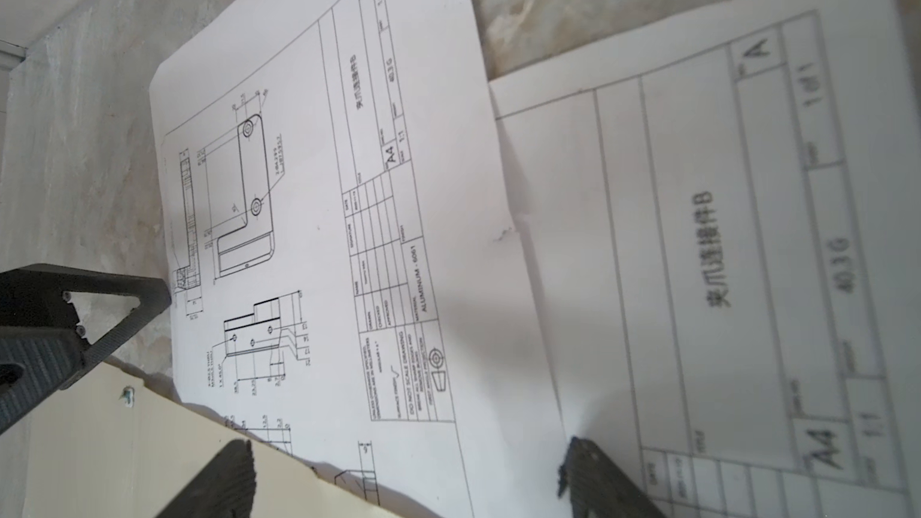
Prompt: Please find the distance between the sheet near [720, 189] and the gripper's fingertips. (in cm) No need to be exact.
Response: 9 cm

